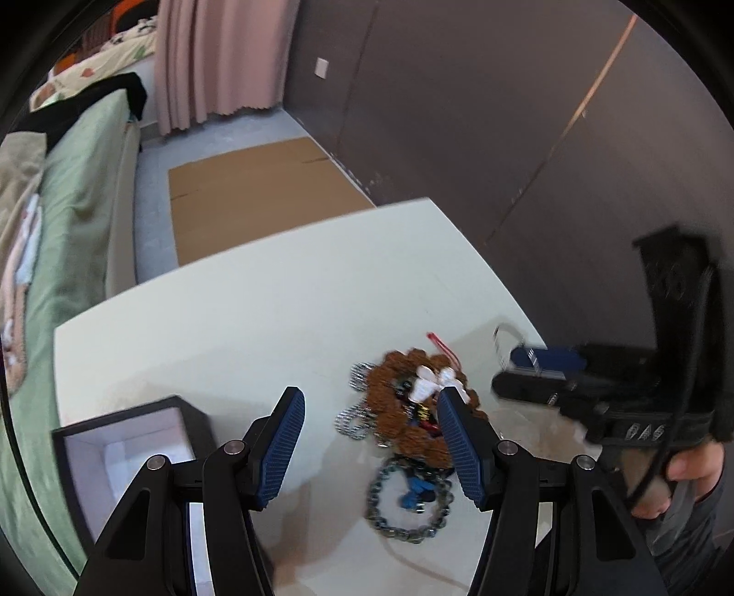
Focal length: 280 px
the bench at (275, 311) camera distance	209 millimeters
3D dist the surface at (383, 521) to the bench at (275, 311)	172 millimeters
more distant: the surface at (145, 260) or the surface at (383, 521)	the surface at (145, 260)
